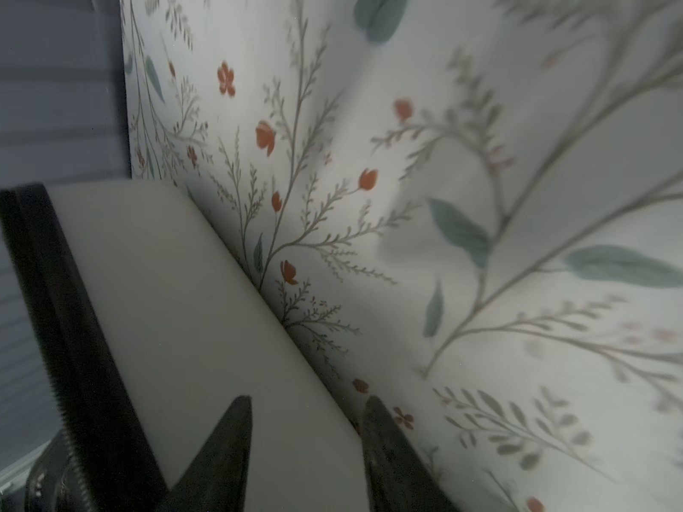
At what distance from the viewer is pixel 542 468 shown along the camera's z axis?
0.119 meters

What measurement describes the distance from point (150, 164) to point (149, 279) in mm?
169

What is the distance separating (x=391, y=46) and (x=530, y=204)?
65 mm

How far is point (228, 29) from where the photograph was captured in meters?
0.137

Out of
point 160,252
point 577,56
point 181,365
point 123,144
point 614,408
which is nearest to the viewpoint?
point 577,56

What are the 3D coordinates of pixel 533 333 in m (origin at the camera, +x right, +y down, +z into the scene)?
(0.063, 0.024, 0.104)

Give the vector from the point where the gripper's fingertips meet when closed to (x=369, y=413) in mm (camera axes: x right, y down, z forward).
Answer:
(21, -3, -4)

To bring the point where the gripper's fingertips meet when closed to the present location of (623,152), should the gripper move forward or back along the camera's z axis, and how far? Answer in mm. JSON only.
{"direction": "back", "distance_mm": 17}

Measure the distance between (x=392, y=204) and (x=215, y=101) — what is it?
12.4 cm

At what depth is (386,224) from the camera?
123 mm

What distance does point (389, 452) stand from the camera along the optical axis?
7.4 centimetres

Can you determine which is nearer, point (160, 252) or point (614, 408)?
point (614, 408)

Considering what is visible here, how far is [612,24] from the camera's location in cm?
7.1

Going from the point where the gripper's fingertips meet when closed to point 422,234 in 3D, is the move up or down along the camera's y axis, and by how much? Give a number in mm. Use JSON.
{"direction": "up", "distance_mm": 56}

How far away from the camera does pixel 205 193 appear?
0.206 metres

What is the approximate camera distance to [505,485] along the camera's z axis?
0.434 ft

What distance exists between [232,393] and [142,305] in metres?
0.057

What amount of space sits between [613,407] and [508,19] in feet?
0.357

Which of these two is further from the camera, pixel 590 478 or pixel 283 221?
pixel 283 221

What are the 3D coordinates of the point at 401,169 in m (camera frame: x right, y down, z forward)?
(0.022, -0.031, 0.110)

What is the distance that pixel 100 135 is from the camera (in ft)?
0.927

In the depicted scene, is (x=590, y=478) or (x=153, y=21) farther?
(x=153, y=21)

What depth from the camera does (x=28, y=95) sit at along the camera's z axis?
8.54 inches

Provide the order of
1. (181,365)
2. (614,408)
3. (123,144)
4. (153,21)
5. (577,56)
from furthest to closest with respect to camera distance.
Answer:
(123,144), (153,21), (181,365), (614,408), (577,56)

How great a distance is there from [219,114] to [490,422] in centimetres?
20.0

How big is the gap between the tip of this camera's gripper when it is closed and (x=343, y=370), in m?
0.083

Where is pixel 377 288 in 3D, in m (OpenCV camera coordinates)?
(0.016, 0.014, 0.138)
